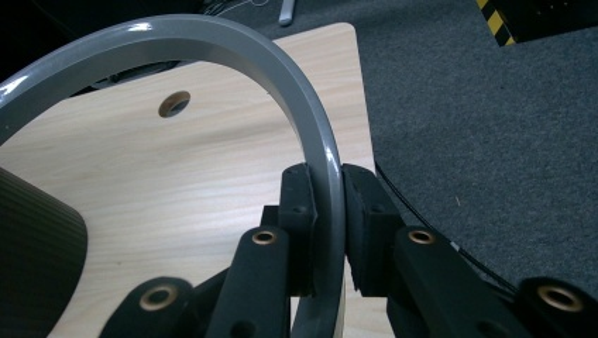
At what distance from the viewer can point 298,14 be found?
5.420 feet

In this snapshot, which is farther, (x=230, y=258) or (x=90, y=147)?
(x=90, y=147)

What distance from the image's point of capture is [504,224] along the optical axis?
0.80 meters

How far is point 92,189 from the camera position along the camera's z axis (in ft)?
1.21

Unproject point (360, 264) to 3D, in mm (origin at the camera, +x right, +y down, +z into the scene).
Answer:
(16, 25, 80)

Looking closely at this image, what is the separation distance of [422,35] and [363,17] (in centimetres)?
33.0

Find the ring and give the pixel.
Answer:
[296, 106]

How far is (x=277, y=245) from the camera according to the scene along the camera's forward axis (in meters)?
0.07

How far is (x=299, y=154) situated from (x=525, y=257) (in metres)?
0.75

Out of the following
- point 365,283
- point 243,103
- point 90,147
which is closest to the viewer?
point 365,283

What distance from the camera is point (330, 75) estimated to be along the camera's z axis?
0.35 m

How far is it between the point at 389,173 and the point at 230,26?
89.2 centimetres

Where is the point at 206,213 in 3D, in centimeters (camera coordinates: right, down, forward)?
(-8.8, 4.3, 29.5)

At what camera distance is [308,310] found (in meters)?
0.09

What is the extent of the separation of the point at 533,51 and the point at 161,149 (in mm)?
1260

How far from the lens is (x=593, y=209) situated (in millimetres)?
755

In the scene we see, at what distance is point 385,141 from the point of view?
1045 mm

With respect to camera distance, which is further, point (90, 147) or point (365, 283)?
point (90, 147)
